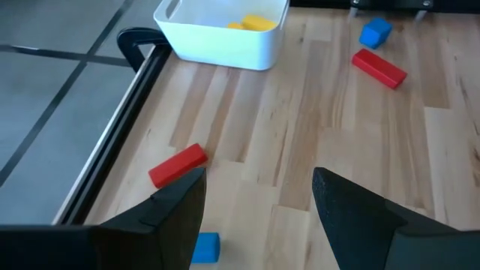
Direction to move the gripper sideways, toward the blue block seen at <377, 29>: right.
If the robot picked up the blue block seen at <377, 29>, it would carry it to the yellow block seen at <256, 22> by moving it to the left in the frame.
